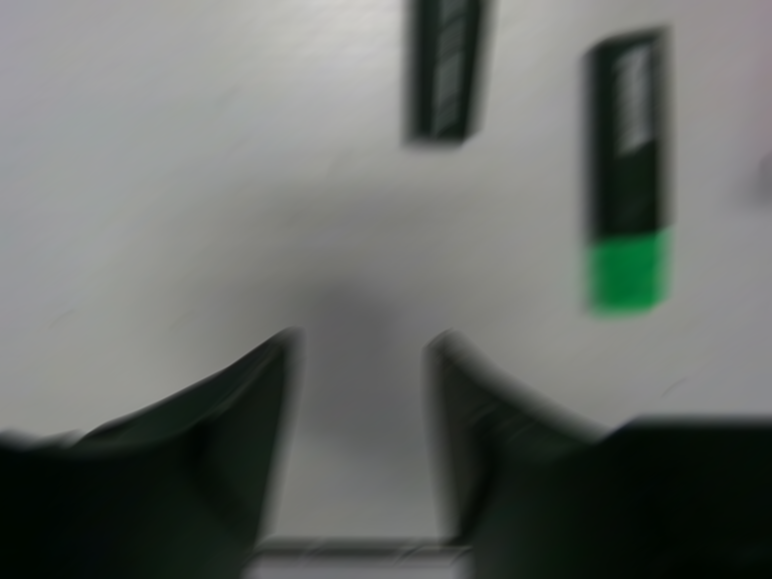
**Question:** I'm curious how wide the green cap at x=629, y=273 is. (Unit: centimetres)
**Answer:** That'd be about 2.6 centimeters.

